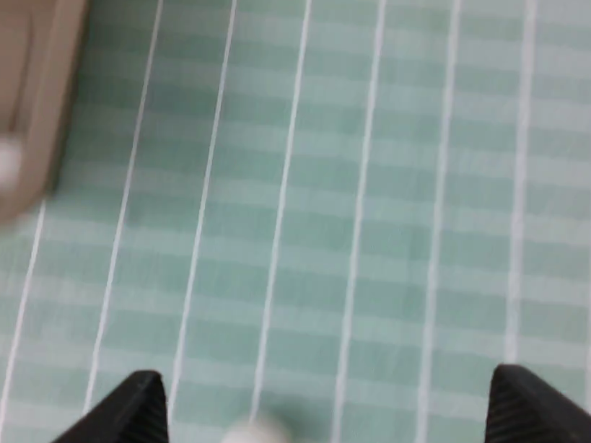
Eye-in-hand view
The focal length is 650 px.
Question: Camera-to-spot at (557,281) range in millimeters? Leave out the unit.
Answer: 390

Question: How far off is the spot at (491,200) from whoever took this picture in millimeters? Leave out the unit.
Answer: 403

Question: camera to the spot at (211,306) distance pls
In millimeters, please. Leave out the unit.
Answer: 391

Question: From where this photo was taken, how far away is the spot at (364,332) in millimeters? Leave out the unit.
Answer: 386

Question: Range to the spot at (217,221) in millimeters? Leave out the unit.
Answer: 403

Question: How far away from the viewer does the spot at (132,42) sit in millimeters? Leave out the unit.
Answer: 432

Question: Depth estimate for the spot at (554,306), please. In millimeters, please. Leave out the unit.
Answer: 387

